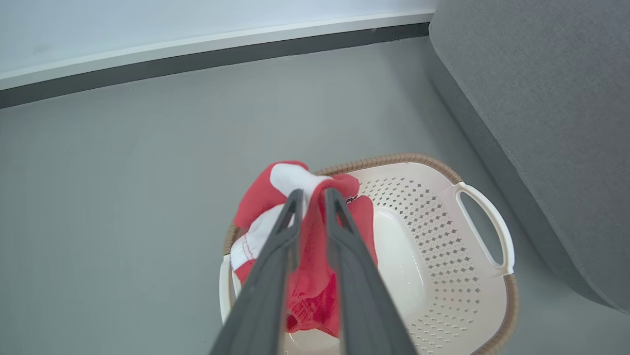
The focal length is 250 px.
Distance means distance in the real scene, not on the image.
Q1. How much is the distance from the spot at pixel x=85, y=219 to the spot at pixel x=566, y=319?
A1. 82.0 centimetres.

Q2. How much is the distance from the spot at pixel x=102, y=264 to the spot at pixel x=98, y=161?
A2. 17.5 centimetres.

Q3. How much is the distance from the spot at pixel x=420, y=12 to the spot at pixel x=250, y=177?
A3. 54.1 centimetres.

Q4. From this vantage point, how far off is the spot at pixel x=566, y=319?
A4. 40.1 centimetres.

Q5. At what distance from the camera does the spot at pixel x=420, y=12 appear?
A5. 58.4 centimetres.

Q6. The spot at pixel x=98, y=161 is it farther from camera than the spot at pixel x=102, y=264? Answer yes or no.
A6. Yes.

Q7. Depth estimate for the spot at pixel x=552, y=79, please.
A7. 30.5 centimetres.

Q8. Along the viewing direction, how far away is the spot at pixel x=250, y=177?
A8. 44.3 centimetres.

